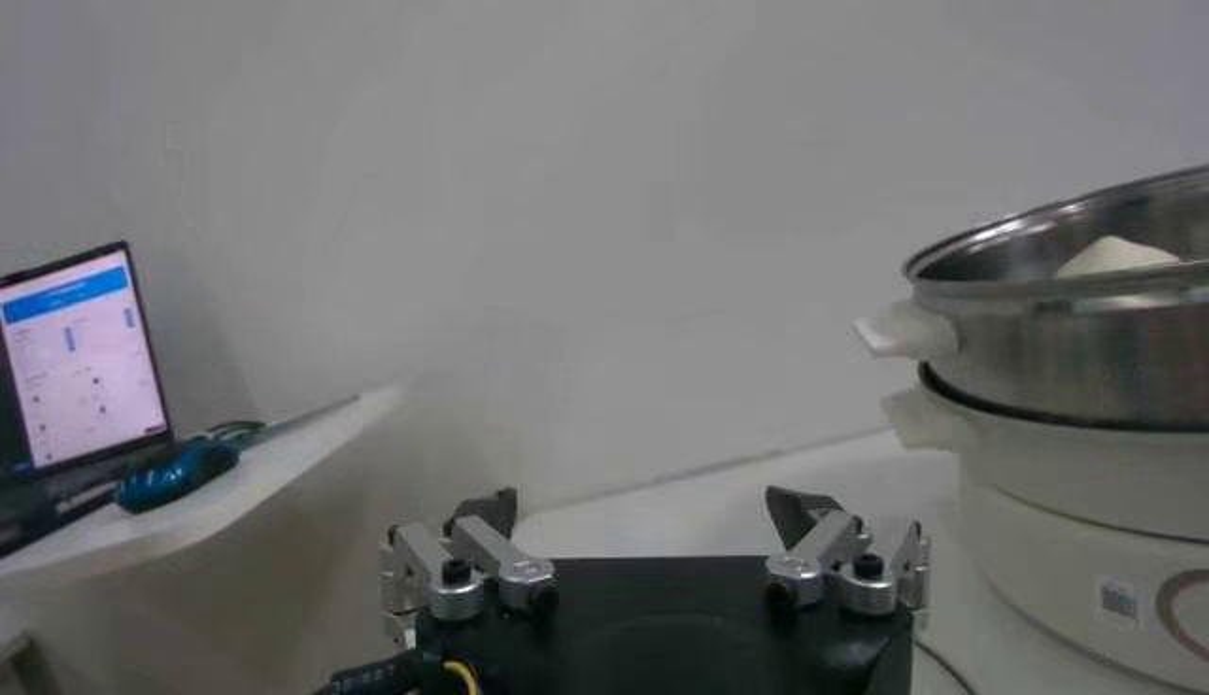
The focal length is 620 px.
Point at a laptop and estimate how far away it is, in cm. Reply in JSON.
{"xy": [85, 425], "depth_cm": 70.2}
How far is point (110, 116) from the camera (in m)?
0.729
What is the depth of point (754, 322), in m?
0.694
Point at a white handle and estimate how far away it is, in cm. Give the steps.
Position in the image: (913, 333)
Endpoints: (856, 330), (954, 330)
Apparent size = 954 - 856 = 98 px
True size: about 5.9 cm
Distance = focal length * true size / apparent size = 620 * 5.9 / 98 = 37.3 cm
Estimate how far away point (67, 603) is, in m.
0.884
